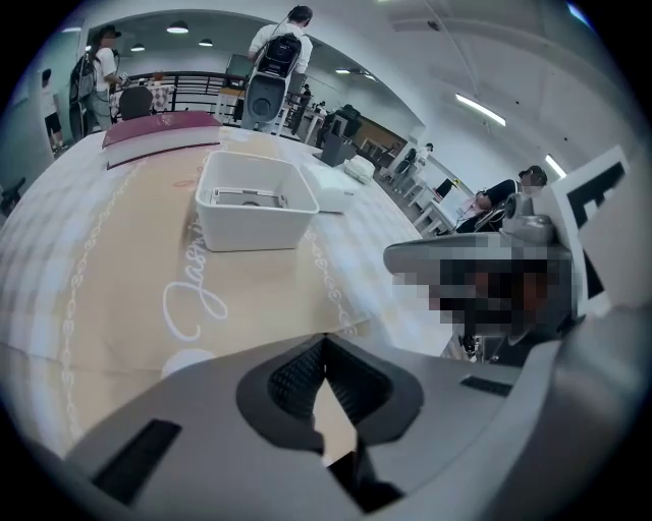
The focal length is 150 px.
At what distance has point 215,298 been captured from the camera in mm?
128

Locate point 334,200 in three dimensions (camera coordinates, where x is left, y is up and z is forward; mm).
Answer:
(-16, 113, 281)

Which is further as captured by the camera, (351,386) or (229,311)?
(229,311)

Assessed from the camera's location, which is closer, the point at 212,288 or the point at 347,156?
the point at 212,288

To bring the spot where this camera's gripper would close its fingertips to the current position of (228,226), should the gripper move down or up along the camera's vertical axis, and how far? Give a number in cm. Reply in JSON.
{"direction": "up", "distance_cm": 8.6}

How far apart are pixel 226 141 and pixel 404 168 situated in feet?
14.855

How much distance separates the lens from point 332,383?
9.3cm

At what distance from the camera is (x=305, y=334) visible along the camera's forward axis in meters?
0.150

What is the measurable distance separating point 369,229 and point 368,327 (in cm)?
22.8

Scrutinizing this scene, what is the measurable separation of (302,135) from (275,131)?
797mm

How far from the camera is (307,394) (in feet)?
0.260

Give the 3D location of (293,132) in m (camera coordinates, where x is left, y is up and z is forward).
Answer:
(0.702, 2.773, 2.729)

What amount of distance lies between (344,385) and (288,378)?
0.129ft

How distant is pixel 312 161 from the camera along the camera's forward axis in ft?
1.496

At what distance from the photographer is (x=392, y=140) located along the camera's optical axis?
3607 millimetres

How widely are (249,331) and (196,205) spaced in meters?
0.189

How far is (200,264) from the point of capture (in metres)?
0.138

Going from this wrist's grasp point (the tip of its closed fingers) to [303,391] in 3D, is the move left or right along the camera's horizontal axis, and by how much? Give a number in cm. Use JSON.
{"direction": "left", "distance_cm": 2.2}

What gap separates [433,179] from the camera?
3.441 meters

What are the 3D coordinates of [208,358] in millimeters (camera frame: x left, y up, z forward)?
(99, -83, 97)

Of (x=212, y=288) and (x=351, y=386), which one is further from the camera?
(x=212, y=288)

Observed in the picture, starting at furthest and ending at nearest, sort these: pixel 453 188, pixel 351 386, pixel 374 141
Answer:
pixel 374 141 > pixel 453 188 > pixel 351 386

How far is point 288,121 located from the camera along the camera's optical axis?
2.659m

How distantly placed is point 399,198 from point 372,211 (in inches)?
154.80

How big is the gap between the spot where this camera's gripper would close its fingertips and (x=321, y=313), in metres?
0.065

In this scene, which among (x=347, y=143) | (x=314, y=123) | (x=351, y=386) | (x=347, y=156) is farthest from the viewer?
(x=314, y=123)

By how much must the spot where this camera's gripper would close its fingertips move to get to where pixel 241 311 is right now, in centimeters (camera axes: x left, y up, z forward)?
(9.0, 0.3, 2.4)
